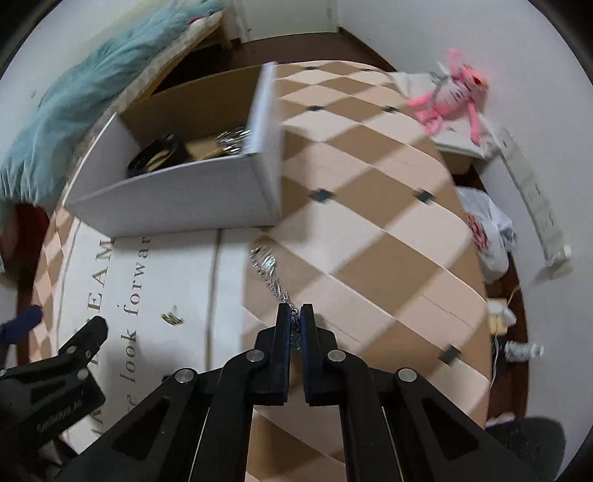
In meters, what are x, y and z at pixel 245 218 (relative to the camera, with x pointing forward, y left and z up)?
(0.151, 0.033, 0.023)

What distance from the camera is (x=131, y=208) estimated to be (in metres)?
0.128

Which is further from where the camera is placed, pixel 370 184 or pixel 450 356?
pixel 370 184

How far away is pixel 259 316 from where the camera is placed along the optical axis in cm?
14.0

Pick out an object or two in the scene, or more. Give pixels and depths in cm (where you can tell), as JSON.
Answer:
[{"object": "pink toy", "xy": [451, 99], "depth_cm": 46.6}, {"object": "silver chain", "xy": [268, 270]}, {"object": "white cardboard box", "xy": [178, 200], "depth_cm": 12.6}, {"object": "plastic bag", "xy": [486, 233], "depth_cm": 39.9}, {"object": "power strip", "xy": [534, 196]}, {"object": "small gold earring", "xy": [171, 316], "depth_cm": 14.4}]

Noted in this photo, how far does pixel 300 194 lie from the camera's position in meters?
0.169

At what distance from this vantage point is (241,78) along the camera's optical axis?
0.151 m

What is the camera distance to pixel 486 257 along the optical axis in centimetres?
42.2

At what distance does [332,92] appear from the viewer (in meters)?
0.223

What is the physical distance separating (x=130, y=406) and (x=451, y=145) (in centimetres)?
81.8

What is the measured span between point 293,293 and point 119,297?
0.152 metres

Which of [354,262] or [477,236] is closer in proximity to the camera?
[354,262]

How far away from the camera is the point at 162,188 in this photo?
0.112 meters

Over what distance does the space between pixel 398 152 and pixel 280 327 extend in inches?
7.05

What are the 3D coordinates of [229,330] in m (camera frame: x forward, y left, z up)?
(0.138, 0.042, -0.050)

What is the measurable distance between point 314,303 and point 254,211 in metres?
0.069

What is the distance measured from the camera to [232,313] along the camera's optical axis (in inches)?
5.57

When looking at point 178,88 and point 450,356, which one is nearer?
point 450,356
